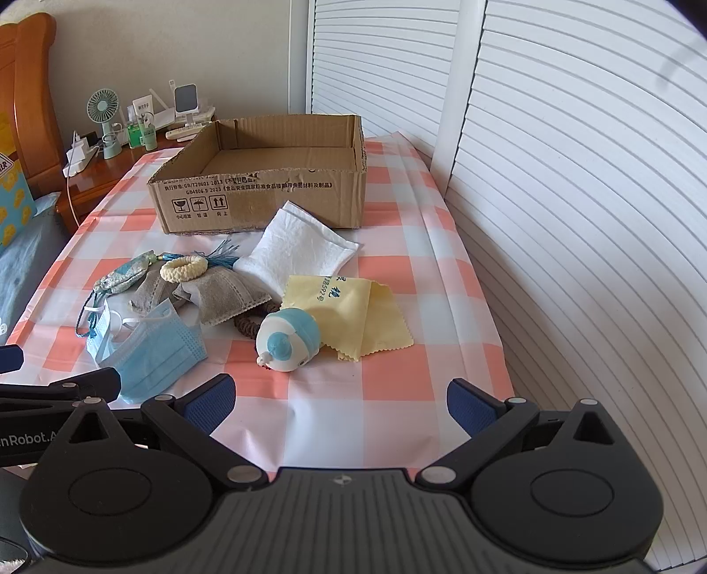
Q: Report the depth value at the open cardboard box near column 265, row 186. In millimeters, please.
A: 331
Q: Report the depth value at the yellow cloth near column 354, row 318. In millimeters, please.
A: 264
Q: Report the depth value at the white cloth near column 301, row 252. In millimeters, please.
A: 334
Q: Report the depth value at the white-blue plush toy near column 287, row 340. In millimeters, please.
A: 227
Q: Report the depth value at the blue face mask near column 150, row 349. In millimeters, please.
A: 225
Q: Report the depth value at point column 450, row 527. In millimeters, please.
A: 42
